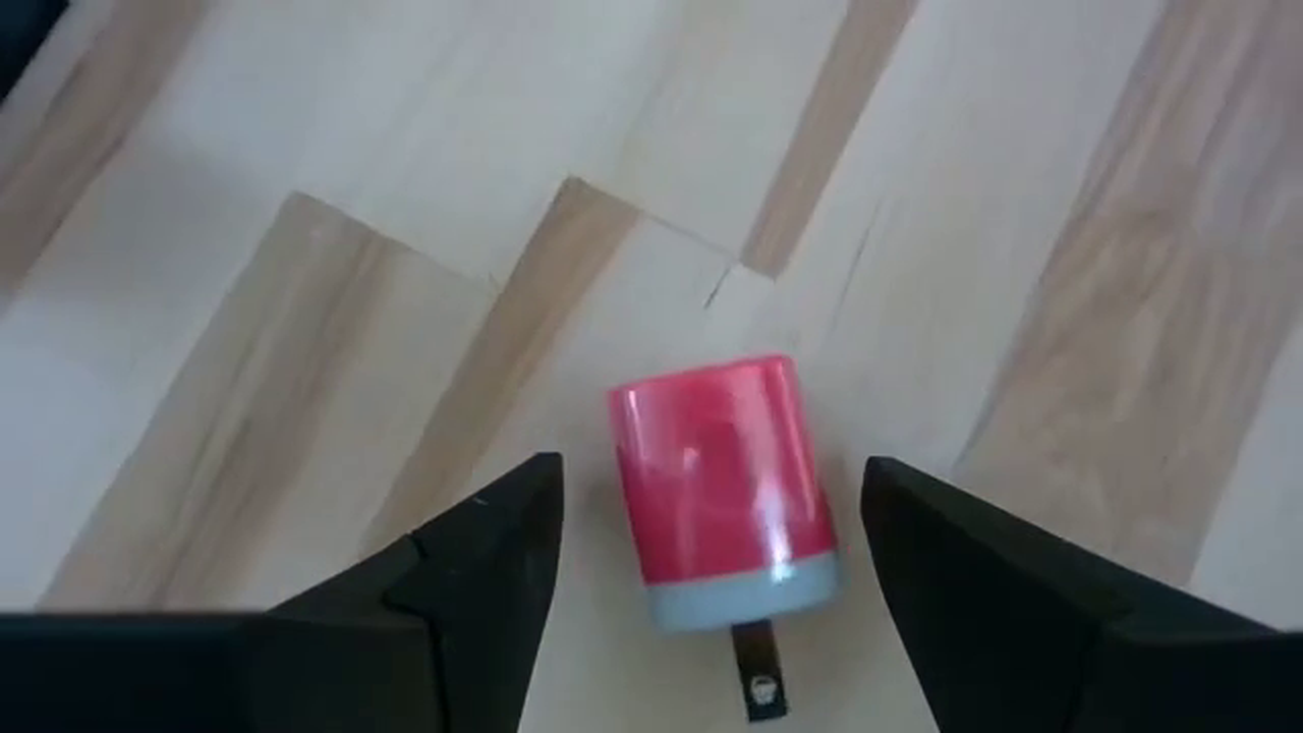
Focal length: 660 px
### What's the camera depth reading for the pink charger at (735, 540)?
It's about 10.0 centimetres away.

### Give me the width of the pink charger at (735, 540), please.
That'd be about 3.0 centimetres.

